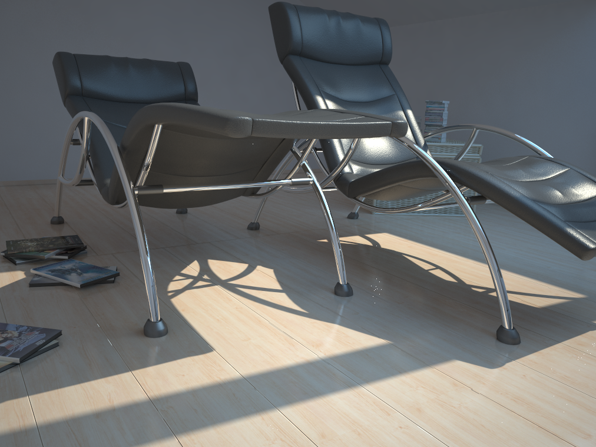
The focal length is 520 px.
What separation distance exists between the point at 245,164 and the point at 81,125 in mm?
892

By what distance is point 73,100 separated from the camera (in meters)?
2.62

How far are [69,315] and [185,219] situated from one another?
155 cm

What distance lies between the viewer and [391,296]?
6.79ft

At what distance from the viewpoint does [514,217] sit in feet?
12.4

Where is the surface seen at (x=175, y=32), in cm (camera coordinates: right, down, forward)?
(-111, -173, 472)

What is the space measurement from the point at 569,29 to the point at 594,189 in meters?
2.17

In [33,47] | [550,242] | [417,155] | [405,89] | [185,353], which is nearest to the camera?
[185,353]

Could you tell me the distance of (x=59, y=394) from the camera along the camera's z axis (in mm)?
1296

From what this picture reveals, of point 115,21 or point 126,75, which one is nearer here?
point 126,75

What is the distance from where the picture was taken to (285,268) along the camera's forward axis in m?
2.37

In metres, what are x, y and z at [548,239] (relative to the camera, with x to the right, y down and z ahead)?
(1.49, 0.10, 3.12)

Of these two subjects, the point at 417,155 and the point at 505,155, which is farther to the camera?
the point at 505,155

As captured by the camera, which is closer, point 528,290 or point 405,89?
point 528,290

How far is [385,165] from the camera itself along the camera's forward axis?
105 inches

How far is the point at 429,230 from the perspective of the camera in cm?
324

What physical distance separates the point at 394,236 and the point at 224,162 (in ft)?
4.39

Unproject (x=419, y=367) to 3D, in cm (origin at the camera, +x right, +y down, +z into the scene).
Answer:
(35, 42, 150)

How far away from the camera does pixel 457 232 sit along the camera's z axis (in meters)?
3.23

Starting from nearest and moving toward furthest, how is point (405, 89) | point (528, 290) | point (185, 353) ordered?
point (185, 353), point (528, 290), point (405, 89)

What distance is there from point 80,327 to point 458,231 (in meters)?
2.33

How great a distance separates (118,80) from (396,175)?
163 centimetres

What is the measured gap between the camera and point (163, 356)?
4.95 feet
